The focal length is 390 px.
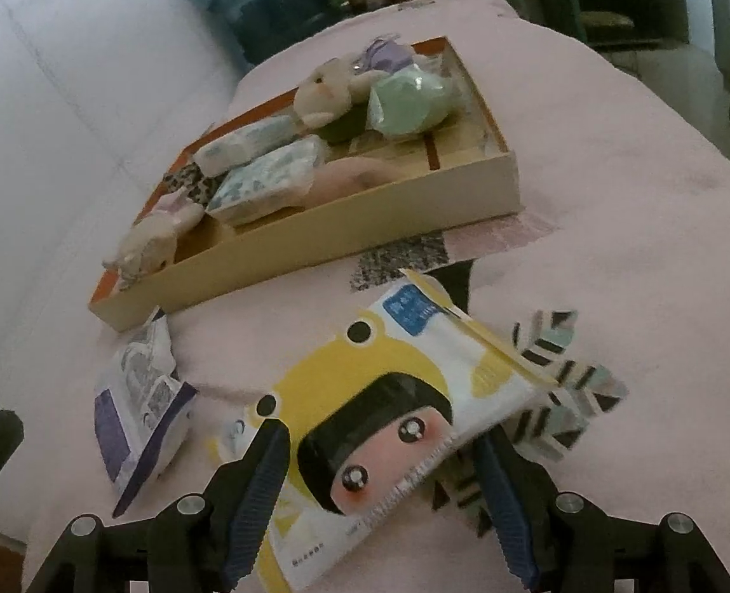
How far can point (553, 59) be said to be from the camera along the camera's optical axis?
0.27 meters

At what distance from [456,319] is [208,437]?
12.1 cm

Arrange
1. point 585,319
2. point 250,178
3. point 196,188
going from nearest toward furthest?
point 585,319
point 250,178
point 196,188

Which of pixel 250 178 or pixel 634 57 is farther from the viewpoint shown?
pixel 634 57

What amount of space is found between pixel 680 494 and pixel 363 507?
9.7cm

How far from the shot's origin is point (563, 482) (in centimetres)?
9.5

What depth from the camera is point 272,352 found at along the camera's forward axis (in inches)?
6.94

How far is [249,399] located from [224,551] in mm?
104

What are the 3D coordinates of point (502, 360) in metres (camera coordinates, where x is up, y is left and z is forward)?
(-0.019, -0.042, 0.112)

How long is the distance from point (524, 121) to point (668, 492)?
0.22 meters

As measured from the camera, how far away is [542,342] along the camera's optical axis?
12.7cm

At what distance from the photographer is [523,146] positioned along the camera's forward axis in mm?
202

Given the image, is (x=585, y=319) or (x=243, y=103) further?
(x=243, y=103)

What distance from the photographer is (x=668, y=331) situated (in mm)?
107

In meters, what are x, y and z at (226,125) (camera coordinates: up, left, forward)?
(0.180, 0.145, 0.365)

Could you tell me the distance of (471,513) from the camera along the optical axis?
0.332 feet

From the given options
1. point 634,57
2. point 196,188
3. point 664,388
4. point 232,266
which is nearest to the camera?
point 664,388

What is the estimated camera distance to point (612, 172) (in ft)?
0.54

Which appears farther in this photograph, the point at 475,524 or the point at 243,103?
the point at 243,103

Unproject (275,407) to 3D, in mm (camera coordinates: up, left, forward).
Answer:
(-39, 32, 132)

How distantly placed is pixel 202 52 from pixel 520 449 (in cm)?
87.2

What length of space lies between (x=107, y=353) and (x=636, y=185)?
363mm

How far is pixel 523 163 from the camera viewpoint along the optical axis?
192 mm
